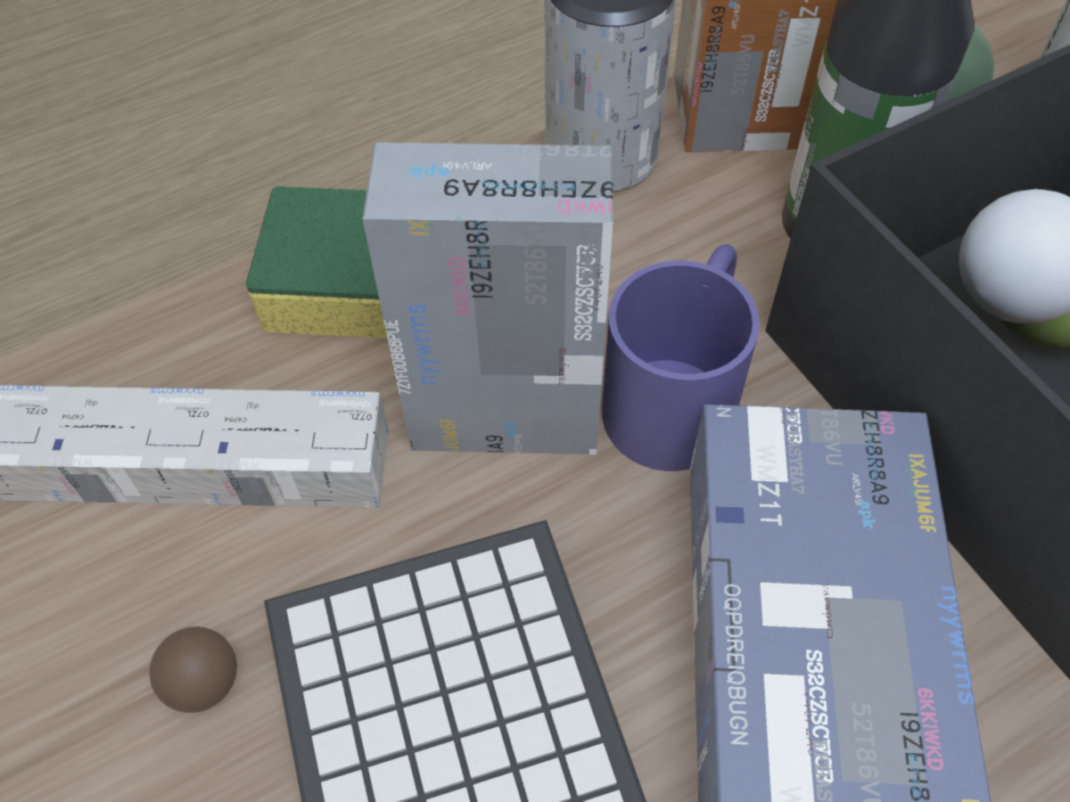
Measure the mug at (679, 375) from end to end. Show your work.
Physical size ~ 9.9 cm
Edge pixels: (672, 470), (688, 261)
Size in pixels = sqrt((688 - 672)**2 + (470 - 261)**2) = 210 px
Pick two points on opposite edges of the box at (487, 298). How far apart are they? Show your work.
Physical size ~ 9.0 cm
Edge pixels: (379, 297), (606, 300)
Size in pixels = sqrt((606 - 379)**2 + (300 - 297)**2) = 227 px
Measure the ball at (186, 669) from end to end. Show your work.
Physical size ~ 3.4 cm
Edge pixels: (149, 669), (236, 669)
Size in pixels = 236 - 149 = 87 px
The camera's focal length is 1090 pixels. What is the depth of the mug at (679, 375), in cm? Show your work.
Distance from the camera = focal length * physical size / size in pixels = 1090 * 9.9 / 210 = 51.4 cm
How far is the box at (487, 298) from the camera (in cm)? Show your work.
Distance from the camera = focal length * physical size / size in pixels = 1090 * 9.0 / 227 = 43.2 cm
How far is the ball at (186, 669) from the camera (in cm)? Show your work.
Distance from the camera = focal length * physical size / size in pixels = 1090 * 3.4 / 87 = 42.6 cm
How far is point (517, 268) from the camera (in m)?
0.413
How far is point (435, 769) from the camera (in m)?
0.432
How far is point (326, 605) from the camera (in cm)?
47.4
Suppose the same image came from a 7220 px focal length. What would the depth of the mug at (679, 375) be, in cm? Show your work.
Distance from the camera = focal length * physical size / size in pixels = 7220 * 9.9 / 210 = 340.4 cm
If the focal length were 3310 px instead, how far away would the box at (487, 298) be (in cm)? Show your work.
Distance from the camera = focal length * physical size / size in pixels = 3310 * 9.0 / 227 = 131.2 cm
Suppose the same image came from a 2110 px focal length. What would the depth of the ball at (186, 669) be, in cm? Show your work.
Distance from the camera = focal length * physical size / size in pixels = 2110 * 3.4 / 87 = 82.5 cm
